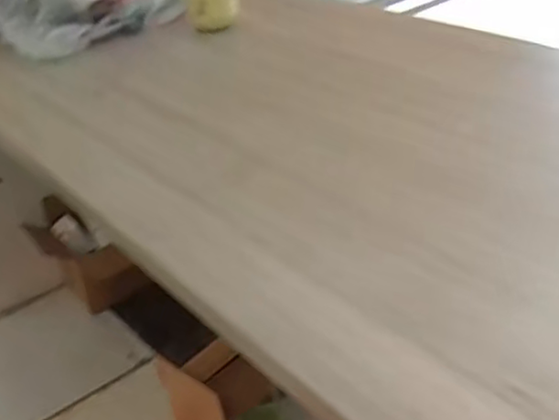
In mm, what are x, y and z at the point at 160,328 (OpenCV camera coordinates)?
(-240, 240, 1376)

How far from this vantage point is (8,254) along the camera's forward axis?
131.6 cm

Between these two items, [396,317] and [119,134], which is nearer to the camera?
[396,317]

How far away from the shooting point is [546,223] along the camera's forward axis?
0.543 meters

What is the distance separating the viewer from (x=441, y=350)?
0.440 metres

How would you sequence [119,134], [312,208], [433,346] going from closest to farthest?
[433,346]
[312,208]
[119,134]

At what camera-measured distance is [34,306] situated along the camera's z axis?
1.339 m

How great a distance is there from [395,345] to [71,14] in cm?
67.4

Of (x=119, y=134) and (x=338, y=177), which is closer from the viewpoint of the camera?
(x=338, y=177)

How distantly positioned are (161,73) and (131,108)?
11.2cm

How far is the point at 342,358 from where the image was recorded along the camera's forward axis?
42.8 cm

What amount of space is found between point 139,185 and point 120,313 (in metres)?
0.830

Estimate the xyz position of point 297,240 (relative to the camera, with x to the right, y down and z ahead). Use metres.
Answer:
(0.014, 0.023, 0.534)

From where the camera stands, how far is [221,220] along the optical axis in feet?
1.826

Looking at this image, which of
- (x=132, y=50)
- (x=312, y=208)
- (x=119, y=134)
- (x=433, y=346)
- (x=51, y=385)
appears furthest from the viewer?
(x=51, y=385)

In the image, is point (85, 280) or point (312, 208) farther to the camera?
point (85, 280)

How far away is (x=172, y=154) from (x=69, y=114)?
0.483ft

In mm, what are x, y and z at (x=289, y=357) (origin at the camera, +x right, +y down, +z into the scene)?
(6, 90, 421)

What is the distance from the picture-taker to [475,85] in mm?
749

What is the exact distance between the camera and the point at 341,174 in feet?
2.005

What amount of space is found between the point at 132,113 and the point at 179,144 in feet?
0.315

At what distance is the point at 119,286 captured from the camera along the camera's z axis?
136.7 cm

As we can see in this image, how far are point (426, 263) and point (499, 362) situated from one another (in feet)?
0.331
